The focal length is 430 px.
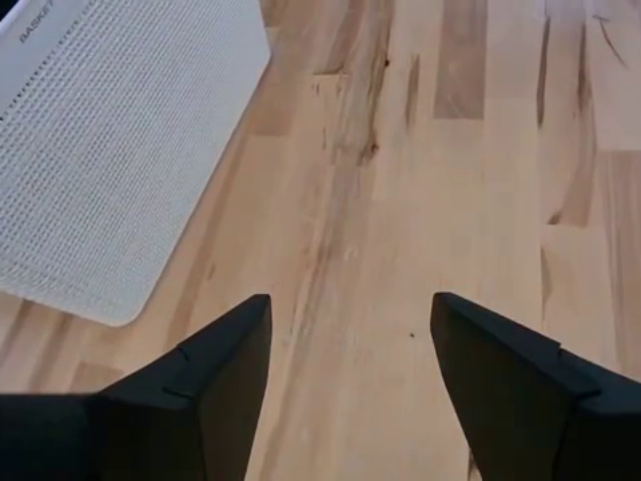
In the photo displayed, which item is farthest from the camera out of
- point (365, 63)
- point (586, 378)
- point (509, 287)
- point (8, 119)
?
point (365, 63)

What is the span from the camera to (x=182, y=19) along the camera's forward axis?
0.330 metres

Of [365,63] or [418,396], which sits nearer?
[418,396]

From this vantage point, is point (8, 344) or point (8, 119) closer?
point (8, 119)

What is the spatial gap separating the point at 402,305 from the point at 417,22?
0.347m

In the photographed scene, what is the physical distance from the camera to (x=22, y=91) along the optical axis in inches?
9.25

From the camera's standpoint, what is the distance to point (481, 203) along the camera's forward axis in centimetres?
37.6

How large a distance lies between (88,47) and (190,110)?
113 mm

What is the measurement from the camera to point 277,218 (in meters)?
0.401

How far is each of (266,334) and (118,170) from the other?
0.271 metres

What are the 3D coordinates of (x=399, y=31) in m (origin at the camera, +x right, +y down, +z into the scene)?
(0.091, -0.240, 0.501)

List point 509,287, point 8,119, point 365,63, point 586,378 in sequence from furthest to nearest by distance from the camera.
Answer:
point 365,63 > point 509,287 > point 8,119 > point 586,378

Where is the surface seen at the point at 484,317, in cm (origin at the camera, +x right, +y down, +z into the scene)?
(3.4, 1.6, 9.0)

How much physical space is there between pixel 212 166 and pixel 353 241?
166mm

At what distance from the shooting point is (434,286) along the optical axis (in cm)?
34.8

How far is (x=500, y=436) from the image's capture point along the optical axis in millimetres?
75

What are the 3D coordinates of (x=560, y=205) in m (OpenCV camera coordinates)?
(0.198, -0.029, 0.364)

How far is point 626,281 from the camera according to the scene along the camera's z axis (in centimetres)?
32.7

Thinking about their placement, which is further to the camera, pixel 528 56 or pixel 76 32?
pixel 528 56

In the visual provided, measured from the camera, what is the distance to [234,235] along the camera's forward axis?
15.67 inches

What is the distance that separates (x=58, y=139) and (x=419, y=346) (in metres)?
0.286

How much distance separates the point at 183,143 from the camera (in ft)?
1.240

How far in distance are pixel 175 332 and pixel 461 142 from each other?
1.017 feet
